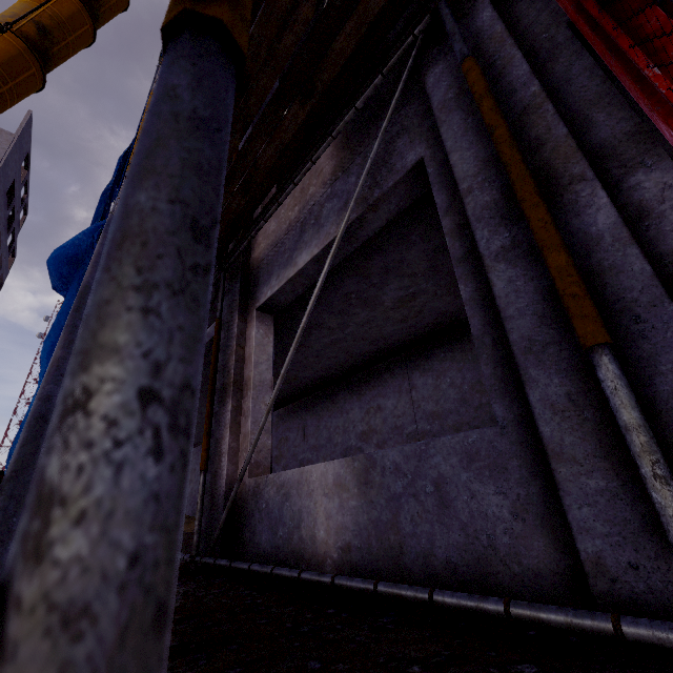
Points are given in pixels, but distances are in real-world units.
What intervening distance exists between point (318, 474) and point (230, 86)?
2.87 metres

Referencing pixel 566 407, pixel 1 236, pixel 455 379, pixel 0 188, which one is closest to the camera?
pixel 566 407

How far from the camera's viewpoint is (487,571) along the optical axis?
1.68m

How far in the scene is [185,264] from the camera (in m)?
0.23

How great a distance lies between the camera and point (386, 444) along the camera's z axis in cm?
745

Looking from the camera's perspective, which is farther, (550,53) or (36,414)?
(550,53)

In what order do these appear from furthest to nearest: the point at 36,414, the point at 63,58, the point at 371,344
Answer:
the point at 371,344 > the point at 63,58 > the point at 36,414

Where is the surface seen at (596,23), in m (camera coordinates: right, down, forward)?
(1.15, -1.38, 1.49)

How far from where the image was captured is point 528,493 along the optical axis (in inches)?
63.8

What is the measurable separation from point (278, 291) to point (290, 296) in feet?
0.62

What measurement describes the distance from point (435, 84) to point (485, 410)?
500cm

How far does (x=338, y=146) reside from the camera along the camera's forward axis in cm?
400

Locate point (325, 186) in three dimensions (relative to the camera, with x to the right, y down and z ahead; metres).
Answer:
(-0.13, -1.78, 4.00)

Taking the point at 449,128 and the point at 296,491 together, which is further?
the point at 296,491

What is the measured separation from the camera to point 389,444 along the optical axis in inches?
291

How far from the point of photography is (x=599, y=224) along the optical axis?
5.01ft

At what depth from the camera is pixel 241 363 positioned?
14.9 ft

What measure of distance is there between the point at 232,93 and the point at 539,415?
66.1 inches

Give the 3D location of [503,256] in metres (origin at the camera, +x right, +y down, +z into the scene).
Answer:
(0.92, -0.44, 1.86)

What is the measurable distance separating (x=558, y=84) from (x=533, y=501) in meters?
2.36

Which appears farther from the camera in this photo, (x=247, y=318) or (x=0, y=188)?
(x=0, y=188)

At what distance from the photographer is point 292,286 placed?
169 inches

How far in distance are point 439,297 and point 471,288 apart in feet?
12.0
